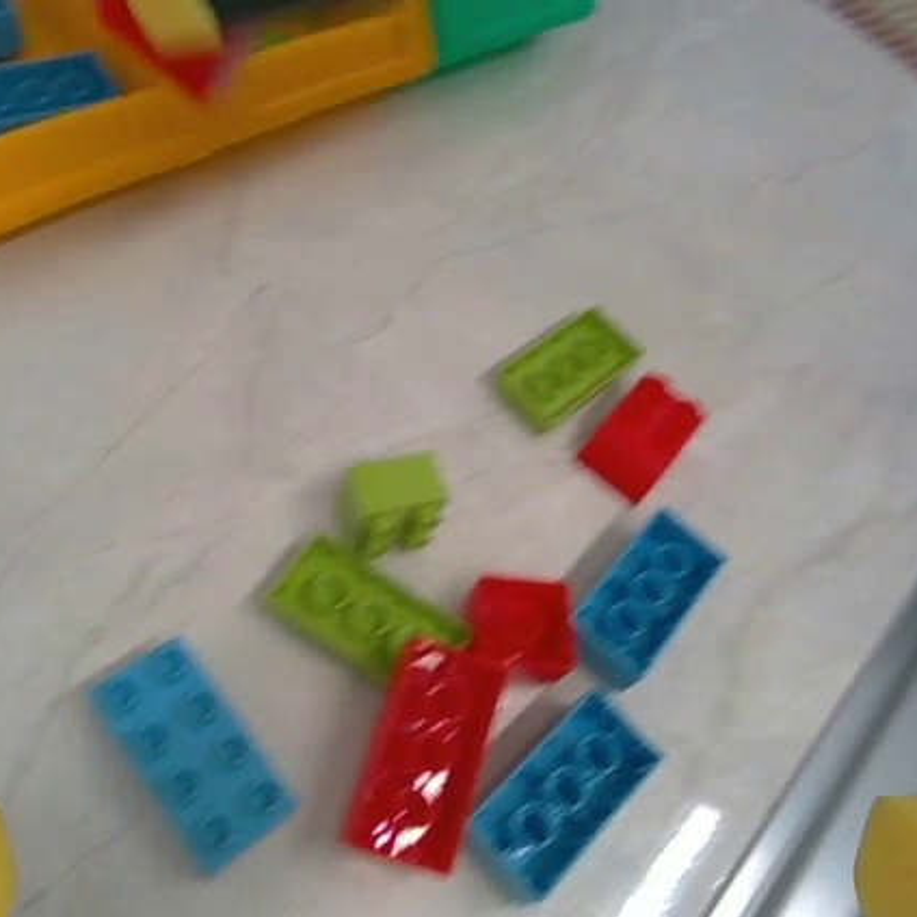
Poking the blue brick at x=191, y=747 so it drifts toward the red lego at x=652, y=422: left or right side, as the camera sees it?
left
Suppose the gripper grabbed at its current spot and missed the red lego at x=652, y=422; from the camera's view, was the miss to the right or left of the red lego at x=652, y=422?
left
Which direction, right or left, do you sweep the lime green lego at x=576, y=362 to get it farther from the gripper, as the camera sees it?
right
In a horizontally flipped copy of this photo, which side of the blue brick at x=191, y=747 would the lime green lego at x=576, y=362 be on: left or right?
left
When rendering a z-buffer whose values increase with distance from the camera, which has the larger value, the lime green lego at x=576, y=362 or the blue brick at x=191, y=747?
the lime green lego
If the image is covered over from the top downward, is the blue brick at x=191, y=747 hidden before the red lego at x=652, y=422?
no
